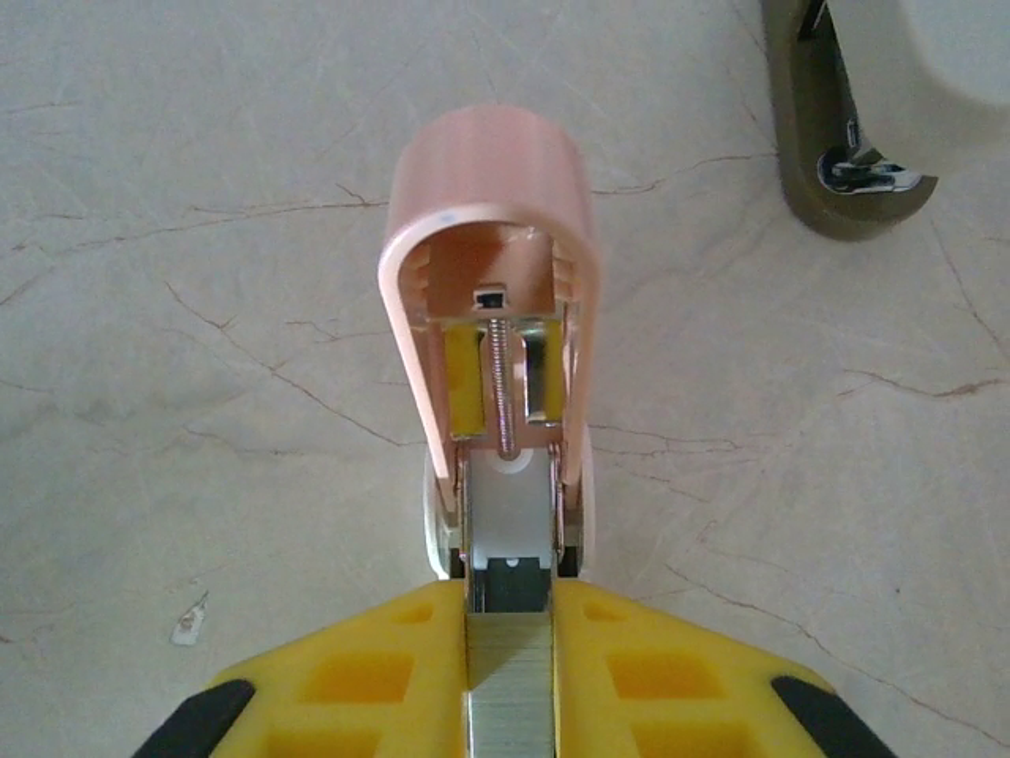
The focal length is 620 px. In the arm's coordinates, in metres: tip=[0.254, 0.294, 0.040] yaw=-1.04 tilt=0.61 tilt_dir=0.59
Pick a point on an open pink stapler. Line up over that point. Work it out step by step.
Open pink stapler: at (490, 206)
Where the gripper would land: (508, 608)
Offset right in the image ≈ 0.000 m
Offset up in the image ≈ 0.044 m
Image right, in the arm's axes = (cos(yaw), sin(yaw)) = (cos(-1.04), sin(-1.04)) = (0.506, -0.862)
Image up, in the arm's axes = (-sin(yaw), cos(yaw)) = (0.862, 0.506)
Move = offset right * image right + offset up * image up = 0.000 * (0.506, -0.862) + 0.044 * (0.862, 0.506) = (0.038, 0.022) m
Goal = tip + move = (0.254, 0.294) + (0.038, 0.022) = (0.292, 0.316) m
Length of the move = sqrt(0.038^2 + 0.022^2) = 0.044 m
Lined up already (within 0.02 m)? 0.044 >= 0.02, so no
